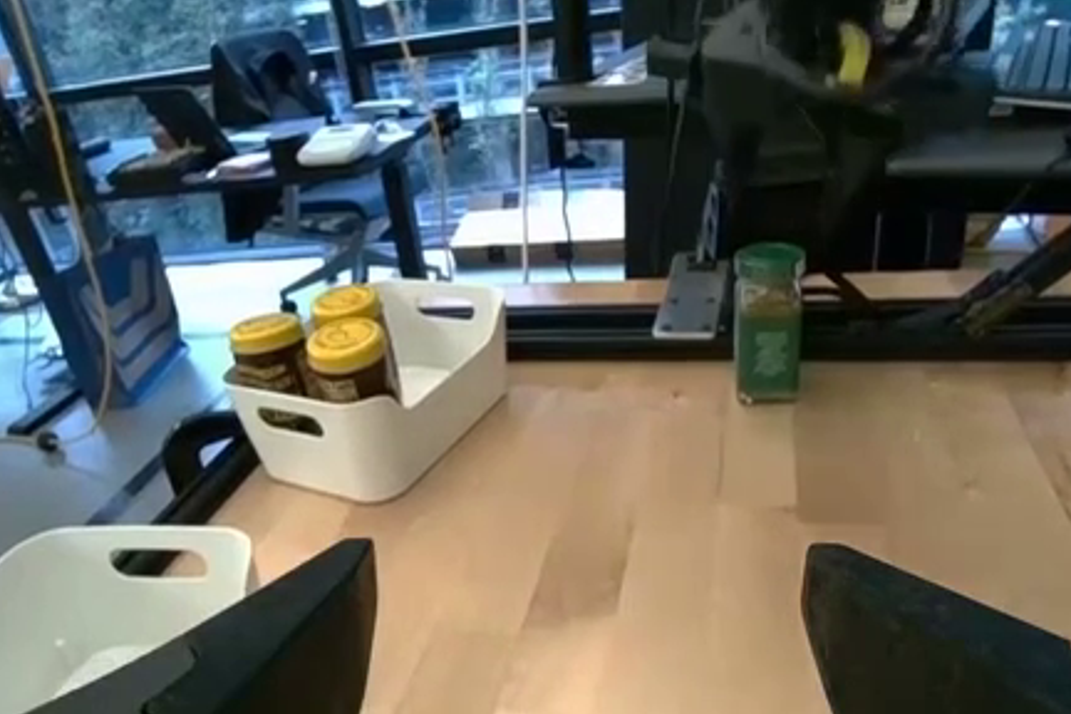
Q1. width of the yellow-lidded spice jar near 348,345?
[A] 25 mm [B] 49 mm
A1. B

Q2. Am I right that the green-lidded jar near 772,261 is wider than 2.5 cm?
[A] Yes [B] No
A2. A

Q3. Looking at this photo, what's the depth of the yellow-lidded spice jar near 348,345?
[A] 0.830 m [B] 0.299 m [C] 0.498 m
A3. C

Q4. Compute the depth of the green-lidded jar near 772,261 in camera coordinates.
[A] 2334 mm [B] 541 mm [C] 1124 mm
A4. B

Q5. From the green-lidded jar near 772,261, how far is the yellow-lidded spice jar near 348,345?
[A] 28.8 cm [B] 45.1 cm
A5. A

